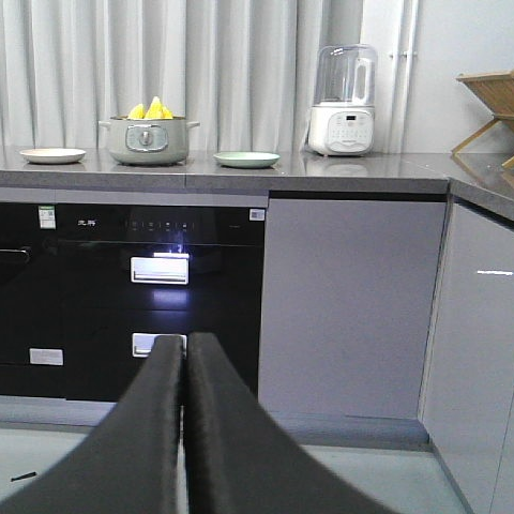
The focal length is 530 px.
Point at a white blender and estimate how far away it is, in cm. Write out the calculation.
Pixel: (343, 102)
Opposite edges: (314, 98), (372, 101)
Span in the image = sqrt((372 - 314)**2 + (101 - 98)**2) = 58 px
Actual span ~ 20.8 cm
Distance = focal length * actual span / span in the image = 530 * 20.8 / 58 = 190.1 cm
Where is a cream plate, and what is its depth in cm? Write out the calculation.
Pixel: (54, 155)
Opposite edges: (23, 156), (84, 156)
Span in the image = 84 - 23 = 61 px
Actual span ~ 17.6 cm
Distance = focal length * actual span / span in the image = 530 * 17.6 / 61 = 152.9 cm
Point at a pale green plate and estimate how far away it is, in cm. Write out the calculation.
Pixel: (246, 160)
Opposite edges: (215, 160), (277, 160)
Span in the image = 277 - 215 = 62 px
Actual span ~ 17.8 cm
Distance = focal length * actual span / span in the image = 530 * 17.8 / 62 = 152.2 cm
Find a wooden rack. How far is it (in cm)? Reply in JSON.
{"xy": [497, 111], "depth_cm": 182.5}
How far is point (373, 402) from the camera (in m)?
1.579
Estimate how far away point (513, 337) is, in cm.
106.8
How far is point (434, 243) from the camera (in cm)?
142.6
